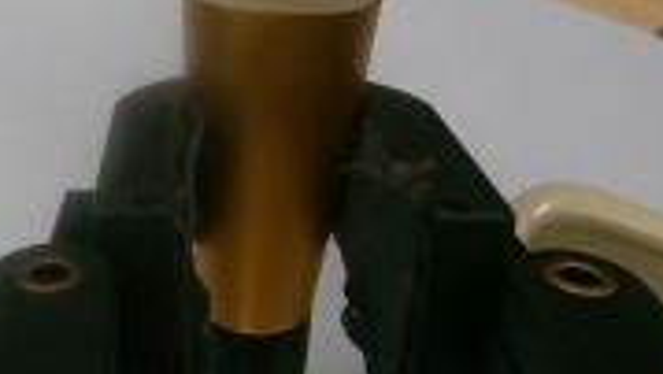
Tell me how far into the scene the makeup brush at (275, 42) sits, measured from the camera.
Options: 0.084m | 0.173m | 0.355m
0.084m

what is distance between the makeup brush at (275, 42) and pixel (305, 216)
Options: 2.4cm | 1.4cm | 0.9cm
2.4cm

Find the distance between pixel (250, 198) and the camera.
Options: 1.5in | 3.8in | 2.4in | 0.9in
3.8in

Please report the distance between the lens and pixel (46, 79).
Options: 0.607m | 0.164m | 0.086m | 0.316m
0.316m

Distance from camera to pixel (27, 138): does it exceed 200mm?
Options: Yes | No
Yes

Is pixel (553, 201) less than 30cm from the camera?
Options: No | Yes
Yes

